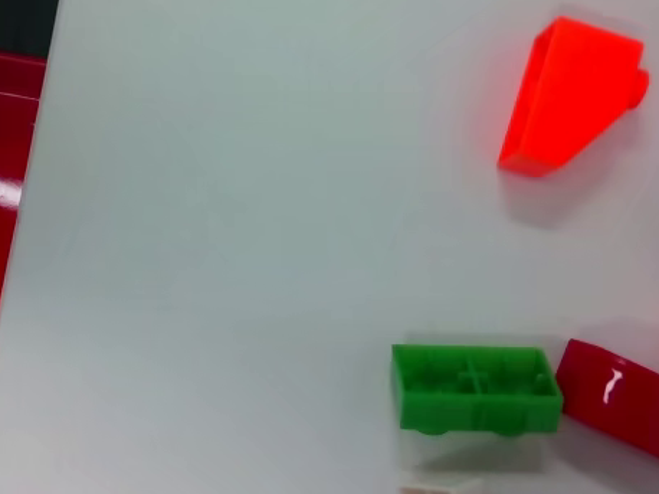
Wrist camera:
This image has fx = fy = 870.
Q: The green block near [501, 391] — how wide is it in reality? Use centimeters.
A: 1.7cm
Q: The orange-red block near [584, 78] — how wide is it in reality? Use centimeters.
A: 2.0cm
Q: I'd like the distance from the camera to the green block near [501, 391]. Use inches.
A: 6.9in
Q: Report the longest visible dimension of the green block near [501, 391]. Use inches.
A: 1.3in
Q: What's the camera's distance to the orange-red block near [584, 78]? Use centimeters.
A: 18.1cm
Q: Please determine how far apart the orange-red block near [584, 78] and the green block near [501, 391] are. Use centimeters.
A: 6.6cm
